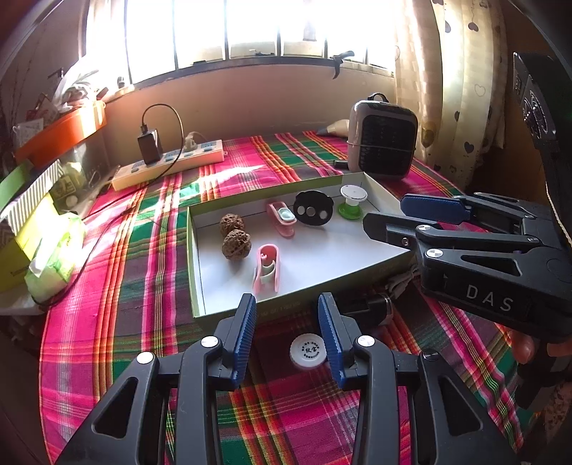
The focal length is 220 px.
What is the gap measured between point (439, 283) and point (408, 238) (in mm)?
39

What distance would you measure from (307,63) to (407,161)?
41.3 cm

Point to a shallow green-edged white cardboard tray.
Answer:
(322, 247)

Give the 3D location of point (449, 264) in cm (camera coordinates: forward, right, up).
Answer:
(6.3, 5.8, -0.7)

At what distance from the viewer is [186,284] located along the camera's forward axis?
0.661ft

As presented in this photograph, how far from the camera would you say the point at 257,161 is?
397 millimetres

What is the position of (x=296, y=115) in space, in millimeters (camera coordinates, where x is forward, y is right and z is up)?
(556, 31, 366)

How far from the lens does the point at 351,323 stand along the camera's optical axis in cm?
9.0

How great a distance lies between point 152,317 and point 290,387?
0.456 ft

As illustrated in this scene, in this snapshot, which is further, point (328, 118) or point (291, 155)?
point (328, 118)

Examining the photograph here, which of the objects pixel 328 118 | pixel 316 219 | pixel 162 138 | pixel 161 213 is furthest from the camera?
pixel 328 118

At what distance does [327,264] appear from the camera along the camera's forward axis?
218 mm

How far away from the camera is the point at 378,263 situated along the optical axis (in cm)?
17.2

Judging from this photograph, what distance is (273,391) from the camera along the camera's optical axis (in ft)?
0.440

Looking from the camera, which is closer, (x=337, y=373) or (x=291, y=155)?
(x=337, y=373)

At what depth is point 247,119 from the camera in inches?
20.86

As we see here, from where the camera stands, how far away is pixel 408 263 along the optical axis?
19.7 centimetres

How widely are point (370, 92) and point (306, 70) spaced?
0.224 m
